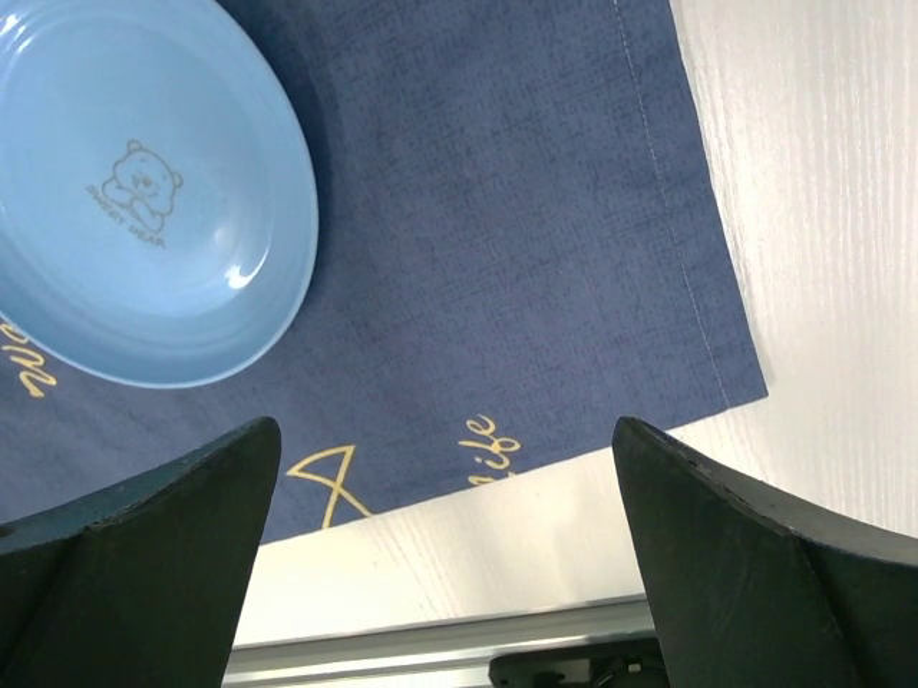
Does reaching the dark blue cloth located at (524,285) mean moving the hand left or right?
right
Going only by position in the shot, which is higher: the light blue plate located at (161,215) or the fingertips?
the light blue plate located at (161,215)
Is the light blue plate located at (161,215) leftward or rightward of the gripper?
left
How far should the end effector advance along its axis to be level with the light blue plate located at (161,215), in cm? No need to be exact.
15
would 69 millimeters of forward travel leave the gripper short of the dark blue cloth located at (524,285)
yes
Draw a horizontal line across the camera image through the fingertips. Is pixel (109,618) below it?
yes
